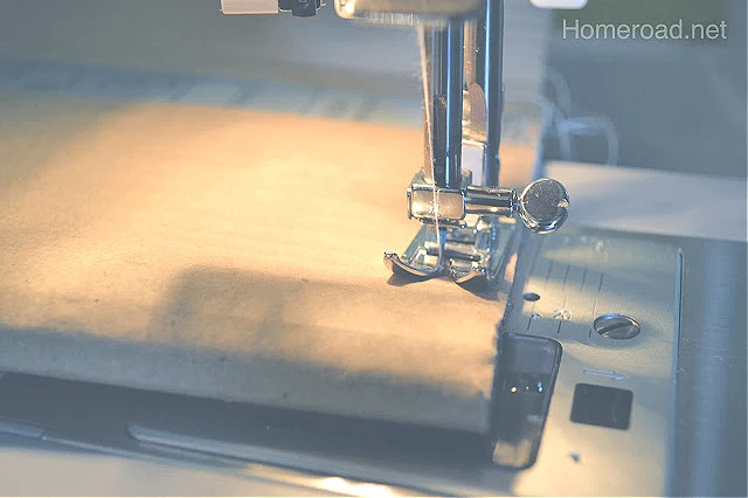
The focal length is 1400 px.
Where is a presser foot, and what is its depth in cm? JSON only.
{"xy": [457, 251], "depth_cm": 25.3}
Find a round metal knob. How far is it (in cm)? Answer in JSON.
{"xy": [544, 206], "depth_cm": 23.3}
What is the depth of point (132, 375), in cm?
22.9
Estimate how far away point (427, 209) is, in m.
0.239
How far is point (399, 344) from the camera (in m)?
0.227
